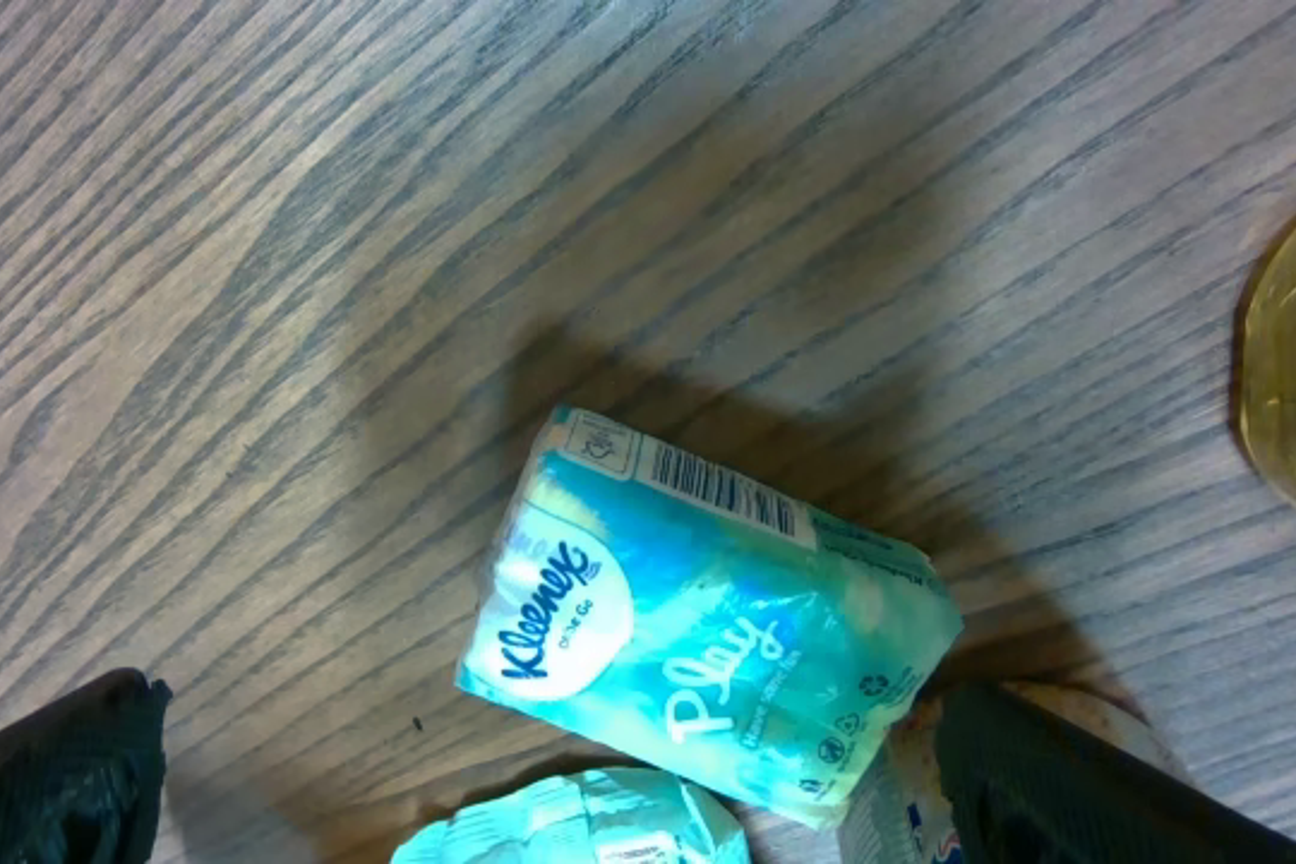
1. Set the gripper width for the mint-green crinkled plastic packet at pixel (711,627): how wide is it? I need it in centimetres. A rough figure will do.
Best guess: 7 cm.
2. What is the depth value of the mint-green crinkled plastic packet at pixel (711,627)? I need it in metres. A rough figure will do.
Approximately 0.13 m.
